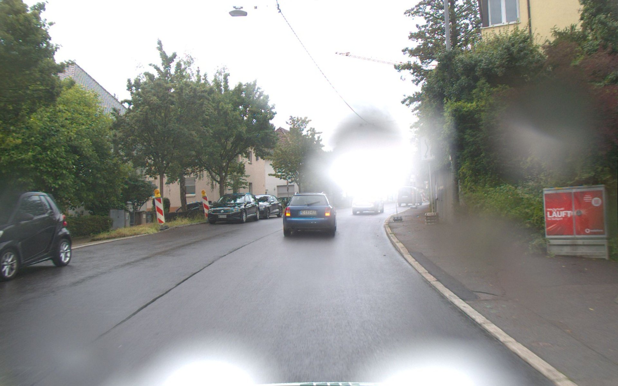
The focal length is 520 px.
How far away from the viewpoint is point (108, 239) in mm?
18503

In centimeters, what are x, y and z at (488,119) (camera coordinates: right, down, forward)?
(461, -178, 1378)

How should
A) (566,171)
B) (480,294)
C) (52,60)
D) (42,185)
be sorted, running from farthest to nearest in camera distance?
(42,185) → (52,60) → (566,171) → (480,294)

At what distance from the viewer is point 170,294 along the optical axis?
7.45 metres

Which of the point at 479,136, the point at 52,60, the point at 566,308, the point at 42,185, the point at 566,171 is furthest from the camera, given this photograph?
the point at 42,185

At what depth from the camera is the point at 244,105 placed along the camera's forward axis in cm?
3414

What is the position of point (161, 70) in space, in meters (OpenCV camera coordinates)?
(-7.38, -5.47, 25.07)

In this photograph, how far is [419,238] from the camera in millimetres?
14548

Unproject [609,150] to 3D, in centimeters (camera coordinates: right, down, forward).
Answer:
(564, -73, 993)

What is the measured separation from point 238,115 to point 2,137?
699 inches

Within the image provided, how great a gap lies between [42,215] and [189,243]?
5.51m

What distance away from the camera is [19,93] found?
12.2m

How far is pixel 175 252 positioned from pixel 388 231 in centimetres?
833

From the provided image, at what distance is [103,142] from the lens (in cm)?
2388

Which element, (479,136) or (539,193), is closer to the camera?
(539,193)

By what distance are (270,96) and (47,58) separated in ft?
66.5

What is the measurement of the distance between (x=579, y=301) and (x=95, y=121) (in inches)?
897

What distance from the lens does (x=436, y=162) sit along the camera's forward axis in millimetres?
19559

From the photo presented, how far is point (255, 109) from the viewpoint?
31681 millimetres

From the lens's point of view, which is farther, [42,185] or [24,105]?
[42,185]

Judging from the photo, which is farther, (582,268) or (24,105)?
(24,105)

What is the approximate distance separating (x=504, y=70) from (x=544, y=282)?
873cm

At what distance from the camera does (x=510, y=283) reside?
26.5ft
